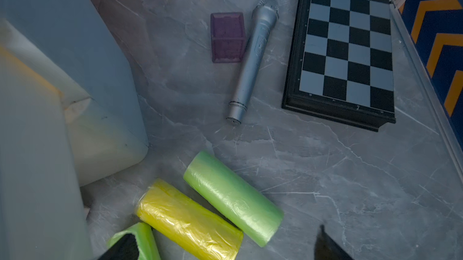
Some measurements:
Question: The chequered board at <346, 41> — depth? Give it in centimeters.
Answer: About 34.6 cm.

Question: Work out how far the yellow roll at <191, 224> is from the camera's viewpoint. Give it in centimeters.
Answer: About 24.2 cm.

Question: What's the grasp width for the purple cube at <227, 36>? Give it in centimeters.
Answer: About 5.6 cm.

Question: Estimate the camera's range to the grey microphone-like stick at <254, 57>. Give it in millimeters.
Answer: About 339 mm.

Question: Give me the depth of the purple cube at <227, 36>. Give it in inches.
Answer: About 12.9 in.

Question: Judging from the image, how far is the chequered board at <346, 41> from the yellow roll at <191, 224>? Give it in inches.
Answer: About 14.2 in.

